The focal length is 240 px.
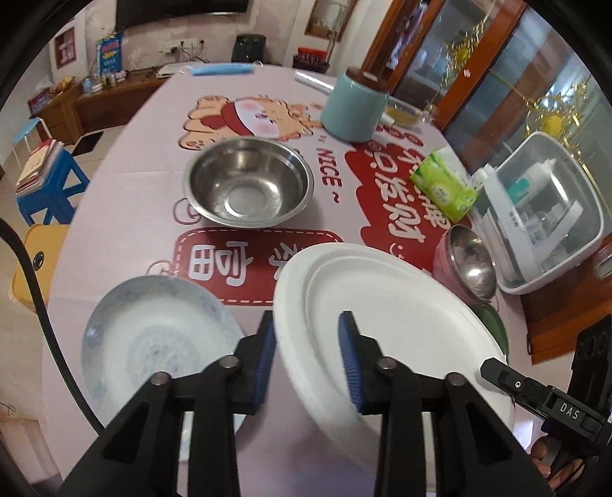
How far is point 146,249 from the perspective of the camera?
231 millimetres

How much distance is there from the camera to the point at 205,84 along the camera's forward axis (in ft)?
1.395

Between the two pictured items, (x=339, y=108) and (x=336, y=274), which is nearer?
(x=336, y=274)

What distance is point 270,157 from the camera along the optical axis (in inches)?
11.57

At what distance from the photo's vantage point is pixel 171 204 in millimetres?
265

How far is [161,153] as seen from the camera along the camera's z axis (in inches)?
11.72

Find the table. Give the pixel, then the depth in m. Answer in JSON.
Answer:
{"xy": [129, 183], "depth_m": 0.261}

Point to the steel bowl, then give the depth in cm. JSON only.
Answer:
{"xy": [248, 183], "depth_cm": 30.3}

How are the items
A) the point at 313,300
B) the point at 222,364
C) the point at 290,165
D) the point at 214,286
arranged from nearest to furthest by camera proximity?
1. the point at 222,364
2. the point at 313,300
3. the point at 214,286
4. the point at 290,165

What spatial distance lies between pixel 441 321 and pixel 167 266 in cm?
29.2

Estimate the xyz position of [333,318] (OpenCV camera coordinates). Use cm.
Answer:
(1.9, 3.8, 15.0)

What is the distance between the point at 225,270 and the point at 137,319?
11.5cm

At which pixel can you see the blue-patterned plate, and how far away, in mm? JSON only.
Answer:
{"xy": [153, 335], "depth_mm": 195}

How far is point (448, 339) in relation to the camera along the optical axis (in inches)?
7.11

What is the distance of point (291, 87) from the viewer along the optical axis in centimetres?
49.1

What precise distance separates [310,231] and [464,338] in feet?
0.729

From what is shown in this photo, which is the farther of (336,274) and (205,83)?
(205,83)

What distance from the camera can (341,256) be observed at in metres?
0.176

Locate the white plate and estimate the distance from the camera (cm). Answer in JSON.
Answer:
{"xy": [386, 329], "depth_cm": 16.7}

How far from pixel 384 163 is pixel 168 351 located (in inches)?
18.36

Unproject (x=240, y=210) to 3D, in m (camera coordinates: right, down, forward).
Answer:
(-0.081, -0.062, 0.285)
